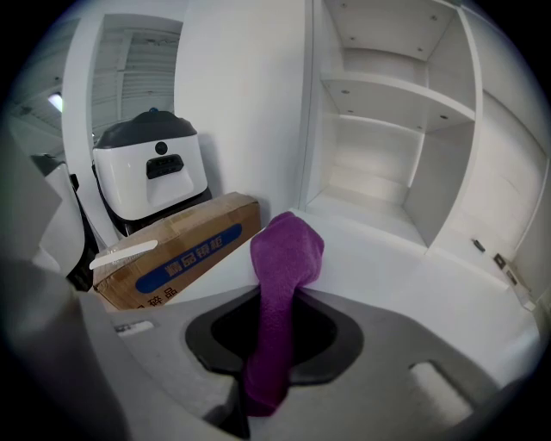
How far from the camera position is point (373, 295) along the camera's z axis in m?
0.11

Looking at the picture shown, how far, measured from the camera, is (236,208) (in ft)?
1.48

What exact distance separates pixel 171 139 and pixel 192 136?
11.7cm

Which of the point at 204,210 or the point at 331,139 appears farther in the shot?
the point at 204,210

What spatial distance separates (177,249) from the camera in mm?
304

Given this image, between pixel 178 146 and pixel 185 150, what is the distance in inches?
1.51

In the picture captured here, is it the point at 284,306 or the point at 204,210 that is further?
the point at 204,210

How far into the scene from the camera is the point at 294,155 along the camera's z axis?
459 mm

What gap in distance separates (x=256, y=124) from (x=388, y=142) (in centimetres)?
49.9

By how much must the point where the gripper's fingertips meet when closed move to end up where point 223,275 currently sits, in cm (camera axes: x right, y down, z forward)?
(-5.1, 0.5, 2.4)

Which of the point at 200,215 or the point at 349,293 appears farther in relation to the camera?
the point at 200,215

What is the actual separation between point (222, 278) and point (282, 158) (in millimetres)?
487

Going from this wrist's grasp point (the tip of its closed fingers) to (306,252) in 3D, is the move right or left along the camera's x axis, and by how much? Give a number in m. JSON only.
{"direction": "right", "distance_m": 0.032}

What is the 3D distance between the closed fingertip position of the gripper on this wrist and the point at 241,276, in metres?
0.04

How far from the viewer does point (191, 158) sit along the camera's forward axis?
51.8cm

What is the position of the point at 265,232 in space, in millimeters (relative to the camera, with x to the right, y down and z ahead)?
(-10, 10, 114)

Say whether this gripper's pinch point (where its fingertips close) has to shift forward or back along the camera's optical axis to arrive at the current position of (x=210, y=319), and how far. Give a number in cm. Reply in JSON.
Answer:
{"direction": "back", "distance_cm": 5.3}

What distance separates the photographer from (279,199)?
1.937 feet

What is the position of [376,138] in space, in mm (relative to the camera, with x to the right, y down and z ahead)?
(288, -241, 283)

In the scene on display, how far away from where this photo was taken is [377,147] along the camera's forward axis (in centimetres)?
29.3

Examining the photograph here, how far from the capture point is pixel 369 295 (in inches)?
4.46

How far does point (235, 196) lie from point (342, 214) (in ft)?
1.46

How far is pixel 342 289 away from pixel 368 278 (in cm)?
4.3

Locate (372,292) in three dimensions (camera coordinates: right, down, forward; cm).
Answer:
(10.6, 7.9, 11.5)

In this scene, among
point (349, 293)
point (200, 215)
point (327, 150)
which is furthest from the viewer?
point (200, 215)

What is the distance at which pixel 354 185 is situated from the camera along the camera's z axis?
1.225 ft

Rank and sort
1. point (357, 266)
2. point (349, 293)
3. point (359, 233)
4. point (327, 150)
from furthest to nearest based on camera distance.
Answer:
point (327, 150) > point (359, 233) > point (357, 266) > point (349, 293)
